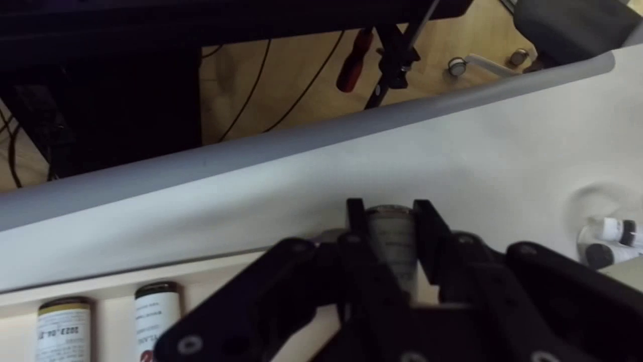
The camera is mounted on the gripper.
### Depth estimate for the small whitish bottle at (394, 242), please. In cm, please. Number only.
15.7

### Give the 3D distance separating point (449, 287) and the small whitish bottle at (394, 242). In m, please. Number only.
0.035

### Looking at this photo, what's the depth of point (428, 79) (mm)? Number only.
1585

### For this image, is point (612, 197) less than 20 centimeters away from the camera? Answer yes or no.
no

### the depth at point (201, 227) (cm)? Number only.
26.4

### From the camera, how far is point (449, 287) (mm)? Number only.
126

